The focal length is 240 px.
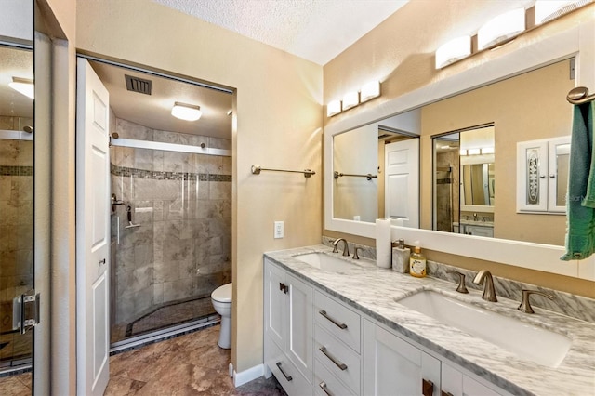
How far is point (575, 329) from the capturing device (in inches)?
30.2

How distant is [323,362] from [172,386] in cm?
119

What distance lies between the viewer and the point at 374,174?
1676mm

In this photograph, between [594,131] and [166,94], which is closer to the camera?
[594,131]

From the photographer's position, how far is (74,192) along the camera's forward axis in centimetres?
123

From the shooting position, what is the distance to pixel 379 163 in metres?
1.62

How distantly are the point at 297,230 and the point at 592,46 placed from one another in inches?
67.7

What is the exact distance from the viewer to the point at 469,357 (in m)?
0.64

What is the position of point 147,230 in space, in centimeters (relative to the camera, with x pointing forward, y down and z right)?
(281, 38, -179)

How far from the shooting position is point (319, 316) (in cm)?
120

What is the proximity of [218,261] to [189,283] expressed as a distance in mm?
426

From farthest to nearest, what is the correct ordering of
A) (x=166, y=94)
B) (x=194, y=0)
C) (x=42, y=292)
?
(x=166, y=94), (x=194, y=0), (x=42, y=292)

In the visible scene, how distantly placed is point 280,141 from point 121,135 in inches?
78.0

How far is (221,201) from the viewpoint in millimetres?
3303

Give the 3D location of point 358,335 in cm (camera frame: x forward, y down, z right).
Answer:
(97, 57, 25)

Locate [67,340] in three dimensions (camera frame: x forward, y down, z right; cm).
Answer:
(116, 70, -113)

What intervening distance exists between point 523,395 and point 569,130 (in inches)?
36.0

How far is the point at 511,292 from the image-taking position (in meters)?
1.00

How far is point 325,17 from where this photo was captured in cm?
153

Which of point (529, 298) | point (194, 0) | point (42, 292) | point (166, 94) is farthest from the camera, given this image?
point (166, 94)

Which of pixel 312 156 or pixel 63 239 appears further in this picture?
pixel 312 156

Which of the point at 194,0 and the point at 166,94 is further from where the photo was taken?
the point at 166,94

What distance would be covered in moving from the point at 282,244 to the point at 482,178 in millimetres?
1336
